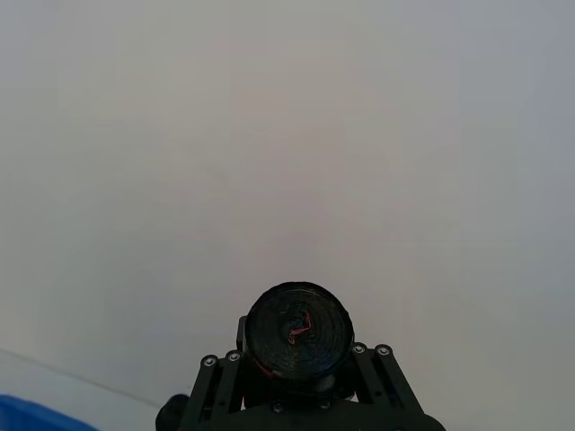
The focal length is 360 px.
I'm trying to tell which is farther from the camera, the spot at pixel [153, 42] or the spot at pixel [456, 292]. The spot at pixel [153, 42]
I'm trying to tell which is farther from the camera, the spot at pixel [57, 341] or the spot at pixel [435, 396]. The spot at pixel [57, 341]
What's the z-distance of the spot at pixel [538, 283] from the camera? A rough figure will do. 31 cm
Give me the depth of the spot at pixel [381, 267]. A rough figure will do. 36 cm
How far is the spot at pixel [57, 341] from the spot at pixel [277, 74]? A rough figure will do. 53 cm
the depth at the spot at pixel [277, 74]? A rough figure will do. 36 cm
